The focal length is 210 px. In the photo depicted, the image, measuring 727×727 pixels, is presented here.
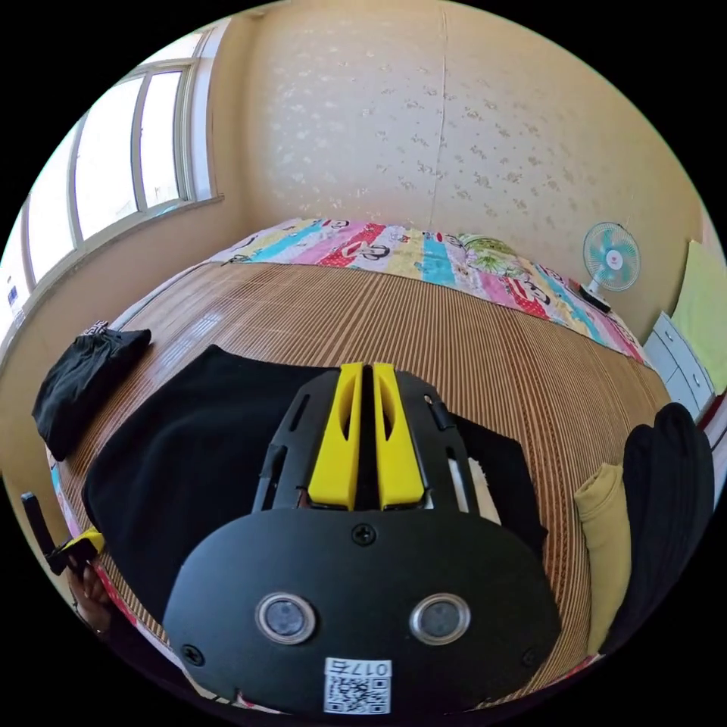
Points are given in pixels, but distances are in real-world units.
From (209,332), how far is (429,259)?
0.801m

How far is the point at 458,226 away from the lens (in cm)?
104.5

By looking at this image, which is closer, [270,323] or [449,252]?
[270,323]

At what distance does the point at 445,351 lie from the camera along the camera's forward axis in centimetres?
39.1

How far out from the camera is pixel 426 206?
3.345ft

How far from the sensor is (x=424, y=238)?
987 mm

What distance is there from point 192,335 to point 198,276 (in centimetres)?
44.6

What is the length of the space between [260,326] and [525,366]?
0.579 meters

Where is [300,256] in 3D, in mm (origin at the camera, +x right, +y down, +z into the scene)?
(-233, -432, 710)

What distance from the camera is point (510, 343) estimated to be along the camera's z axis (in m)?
0.430

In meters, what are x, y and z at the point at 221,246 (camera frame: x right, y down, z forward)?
(-0.999, -0.884, 1.154)

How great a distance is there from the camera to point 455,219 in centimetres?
101.7

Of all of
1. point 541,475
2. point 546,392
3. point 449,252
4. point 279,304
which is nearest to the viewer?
point 541,475

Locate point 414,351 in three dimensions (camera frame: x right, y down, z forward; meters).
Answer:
(0.098, -0.038, 0.387)

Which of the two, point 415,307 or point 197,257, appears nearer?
point 415,307

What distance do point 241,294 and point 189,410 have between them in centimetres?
39.5

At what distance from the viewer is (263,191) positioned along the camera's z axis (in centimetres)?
114.4

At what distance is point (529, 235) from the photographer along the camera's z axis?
2.934 feet

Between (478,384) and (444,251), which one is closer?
(478,384)

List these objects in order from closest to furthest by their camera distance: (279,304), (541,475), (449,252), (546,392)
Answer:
(541,475) → (546,392) → (279,304) → (449,252)

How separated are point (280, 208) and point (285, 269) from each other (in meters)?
1.122

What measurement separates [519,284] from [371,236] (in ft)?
2.365

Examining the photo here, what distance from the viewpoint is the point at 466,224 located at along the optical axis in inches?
39.93
